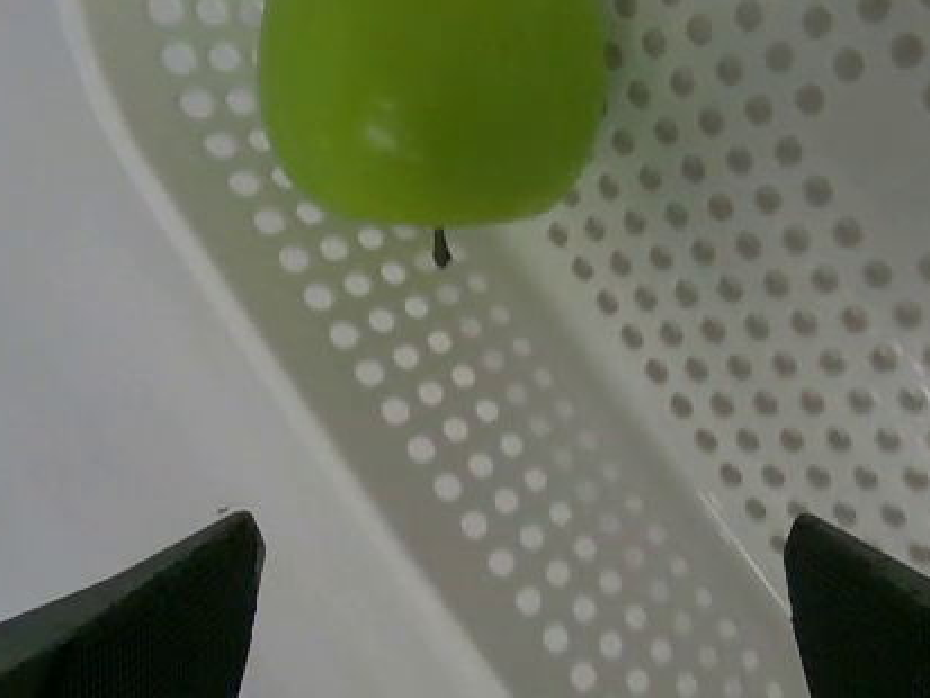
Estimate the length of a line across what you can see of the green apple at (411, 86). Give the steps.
Real size ≈ 7.7 cm
Opposite edges: (260, 86), (606, 86)
Size in the image = 606 - 260 = 346 px
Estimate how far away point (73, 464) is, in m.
0.46
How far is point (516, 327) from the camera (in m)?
0.26
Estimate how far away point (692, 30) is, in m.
0.21
